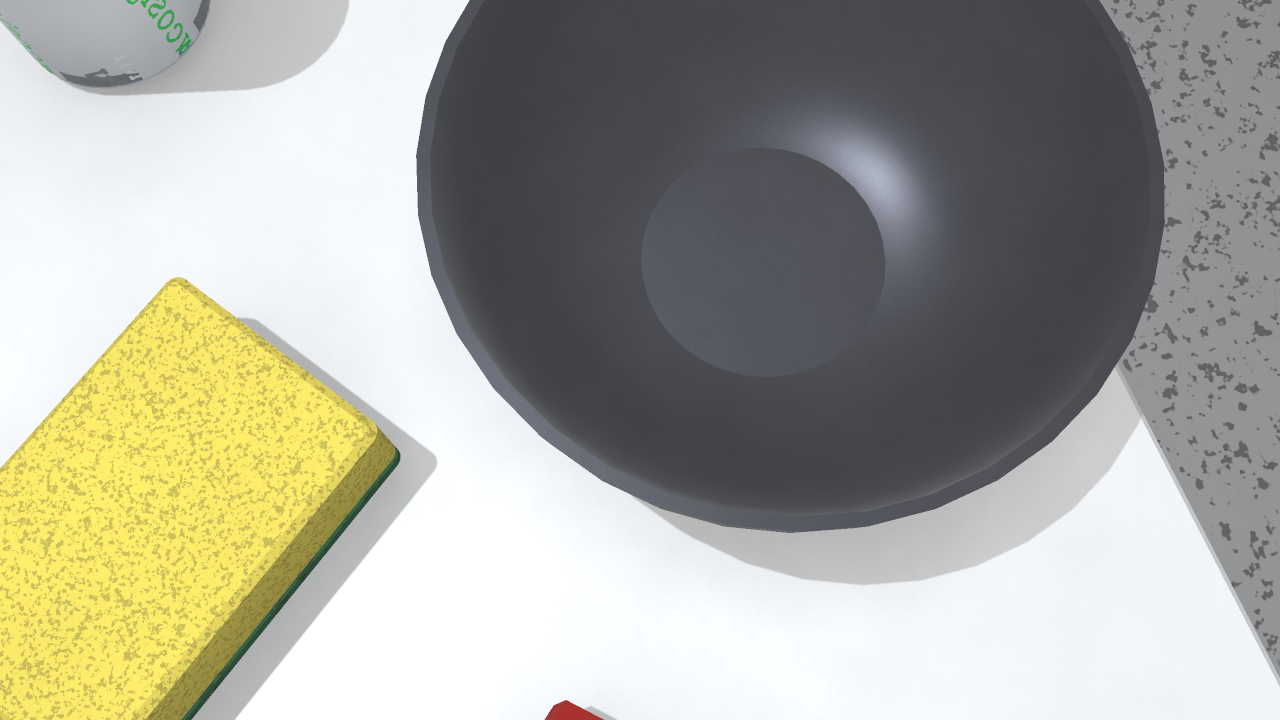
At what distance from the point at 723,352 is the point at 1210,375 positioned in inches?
34.99

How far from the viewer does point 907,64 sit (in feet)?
1.073

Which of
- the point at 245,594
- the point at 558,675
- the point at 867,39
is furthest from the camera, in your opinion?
the point at 867,39

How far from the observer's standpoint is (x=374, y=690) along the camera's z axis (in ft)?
1.001

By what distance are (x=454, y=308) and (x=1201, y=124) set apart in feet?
3.468

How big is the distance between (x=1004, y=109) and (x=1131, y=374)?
2.748 ft

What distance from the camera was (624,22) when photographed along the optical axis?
0.322m

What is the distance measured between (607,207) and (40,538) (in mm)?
156

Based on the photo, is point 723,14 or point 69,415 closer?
point 69,415

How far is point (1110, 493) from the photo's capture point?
0.318m

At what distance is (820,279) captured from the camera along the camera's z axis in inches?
12.97

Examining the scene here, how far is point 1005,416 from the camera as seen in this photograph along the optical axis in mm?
284

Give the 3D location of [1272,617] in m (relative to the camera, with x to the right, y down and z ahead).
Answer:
(0.510, 0.208, 1.026)

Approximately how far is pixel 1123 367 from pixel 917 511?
90.6cm

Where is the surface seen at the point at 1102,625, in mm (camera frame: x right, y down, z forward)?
(112, 65, 309)

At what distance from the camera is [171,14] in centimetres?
33.3

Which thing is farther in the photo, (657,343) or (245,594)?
(657,343)

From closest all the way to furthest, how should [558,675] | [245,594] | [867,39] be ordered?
[245,594] < [558,675] < [867,39]

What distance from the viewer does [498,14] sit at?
291 millimetres

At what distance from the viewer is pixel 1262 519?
1.048 meters

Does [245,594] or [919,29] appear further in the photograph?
[919,29]

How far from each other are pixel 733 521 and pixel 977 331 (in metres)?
0.097

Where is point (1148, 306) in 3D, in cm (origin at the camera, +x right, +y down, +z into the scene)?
(43.9, -4.6, 109.9)
